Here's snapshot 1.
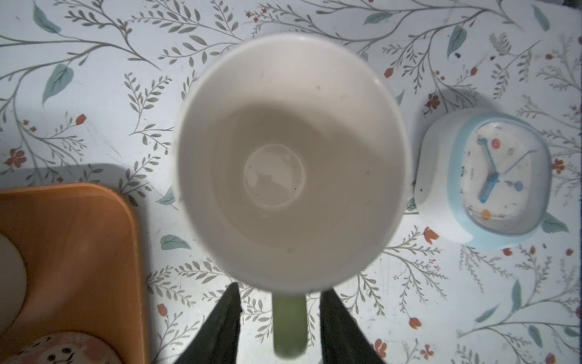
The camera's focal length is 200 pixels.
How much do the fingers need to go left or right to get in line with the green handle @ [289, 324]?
Right 0.4 centimeters.
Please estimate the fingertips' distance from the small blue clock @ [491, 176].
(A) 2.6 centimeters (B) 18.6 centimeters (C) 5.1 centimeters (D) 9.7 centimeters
B
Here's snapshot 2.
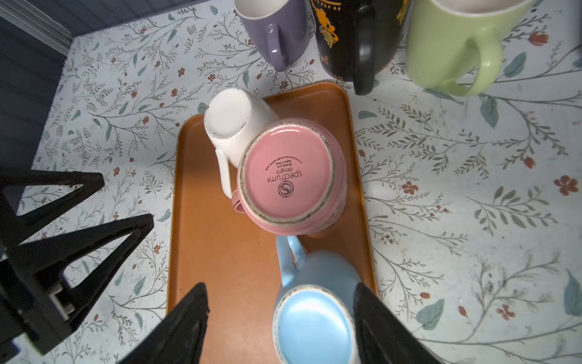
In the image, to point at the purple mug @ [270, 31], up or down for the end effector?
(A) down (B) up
B
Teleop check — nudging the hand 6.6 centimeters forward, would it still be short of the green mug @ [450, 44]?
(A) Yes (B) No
A
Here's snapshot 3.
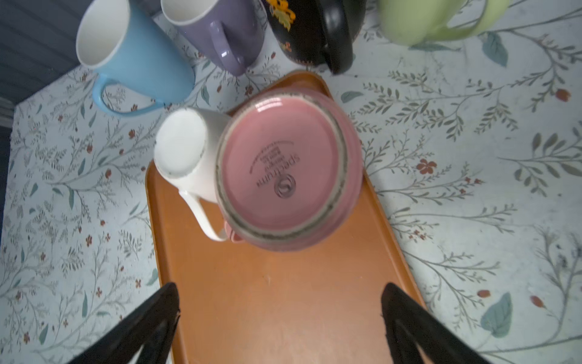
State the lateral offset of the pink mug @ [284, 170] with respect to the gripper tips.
Right 0.3 centimeters.
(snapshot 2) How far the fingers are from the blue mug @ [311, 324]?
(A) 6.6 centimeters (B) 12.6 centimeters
A
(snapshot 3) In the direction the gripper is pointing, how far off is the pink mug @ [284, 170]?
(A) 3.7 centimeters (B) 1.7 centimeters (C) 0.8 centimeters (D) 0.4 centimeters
A
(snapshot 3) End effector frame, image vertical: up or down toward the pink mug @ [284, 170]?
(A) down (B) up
B
